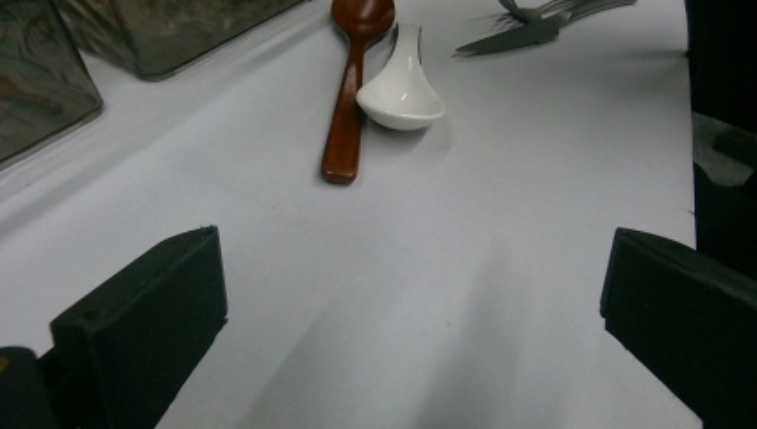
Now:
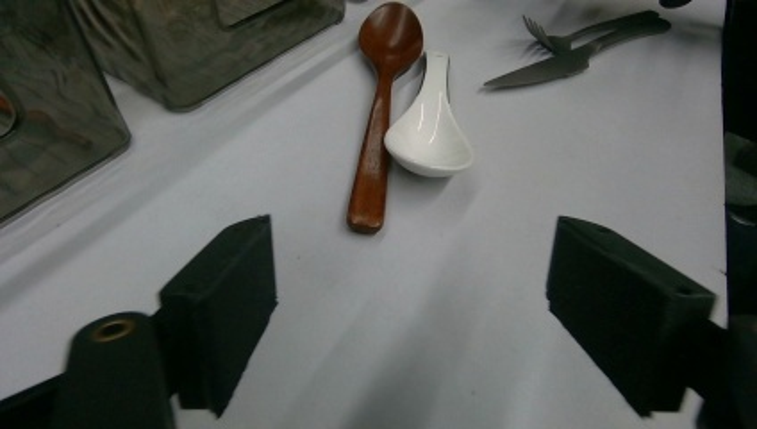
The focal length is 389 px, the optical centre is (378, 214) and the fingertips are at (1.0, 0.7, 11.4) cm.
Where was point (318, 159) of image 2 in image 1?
[292, 120]
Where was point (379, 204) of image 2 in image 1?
[352, 156]
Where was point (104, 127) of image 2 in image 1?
[75, 93]
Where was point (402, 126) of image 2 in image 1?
[374, 85]
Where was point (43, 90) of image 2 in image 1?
[8, 56]
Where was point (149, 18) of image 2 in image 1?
out of view
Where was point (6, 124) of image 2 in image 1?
out of view
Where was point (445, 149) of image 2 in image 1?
[418, 103]
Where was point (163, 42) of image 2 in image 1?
[134, 14]
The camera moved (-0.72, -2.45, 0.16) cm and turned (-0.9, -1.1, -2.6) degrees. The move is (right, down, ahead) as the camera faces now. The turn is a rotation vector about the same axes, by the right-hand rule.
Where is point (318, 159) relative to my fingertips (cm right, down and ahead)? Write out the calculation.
In image 1: (292, 120)
Lens distortion: small
Corrected for the turn = (292, 120) rotated by (0.9, 1.1, 2.6) degrees = (304, 110)
Shift in y = 110 − 159 = -49 px
Pixels from centre = 110 − 214 = -104 px
Depth = (focal length × move down − pixels from centre × move ahead) ÷ shift = (389 × (-2.45) − (-104) × 0.16) ÷ (-49) = (-953.05 − (-16.64)) ÷ (-49) = -936.41 ÷ (-49) = 19.1 cm
Right of the camera = (x − centre x) × depth ÷ focal length = (318 − 378) × 19.1 ÷ 389 = -2.9 cm
Down from the camera = (y − centre y) × depth ÷ focal length = (159 − 214) × 19.1 ÷ 389 = -2.7 cm
Offset = (right, down, depth) − fingertips = (-2.9, -2.7, 19.1) − (1.0, 0.7, 11.4) = (-3.9, -3.4, 7.7) cm
Would the fingertips close on that exact spot? no
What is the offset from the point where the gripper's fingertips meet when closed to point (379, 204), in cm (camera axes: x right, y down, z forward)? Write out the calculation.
In image 1: (352, 156)
Lens distortion: small
Corrected for the turn = (352, 156) rotated by (0.9, 1.1, 2.6) degrees = (362, 149)
Shift in y = 149 − 204 = -55 px
Pixels from centre = 149 − 214 = -65 px
Depth = (focal length × move down − pixels from centre × move ahead) ÷ shift = (389 × (-2.45) − (-65) × 0.16) ÷ (-55) = (-953.05 − (-10.4)) ÷ (-55) = -942.65 ÷ (-55) = 17.1 cm
Right of the camera = (x − centre x) × depth ÷ focal length = (379 − 378) × 17.1 ÷ 389 = 0.0 cm
Down from the camera = (y − centre y) × depth ÷ focal length = (204 − 214) × 17.1 ÷ 389 = -0.4 cm
Offset = (right, down, depth) − fingertips = (0.0, -0.4, 17.1) − (1.0, 0.7, 11.4) = (-1.0, -1.1, 5.7) cm
Would the fingertips close on that exact spot? no
